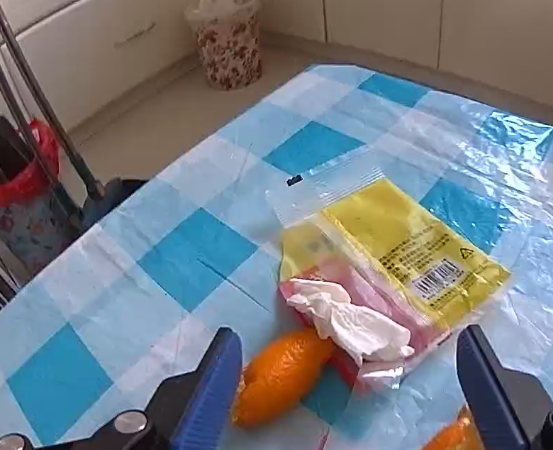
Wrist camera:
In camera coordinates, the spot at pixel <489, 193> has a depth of 25 centimetres.
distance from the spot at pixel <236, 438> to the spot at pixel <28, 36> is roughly 111 centimetres
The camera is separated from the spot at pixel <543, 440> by 6 centimetres.
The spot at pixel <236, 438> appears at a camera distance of 18 centimetres.
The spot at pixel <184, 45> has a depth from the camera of 128 centimetres.
